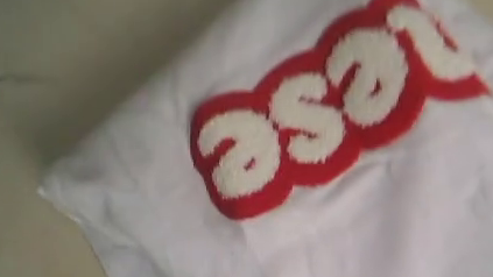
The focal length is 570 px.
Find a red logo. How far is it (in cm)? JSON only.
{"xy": [342, 98], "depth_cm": 29.6}
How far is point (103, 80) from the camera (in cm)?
39.0
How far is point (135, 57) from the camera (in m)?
0.387
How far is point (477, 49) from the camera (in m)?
0.315
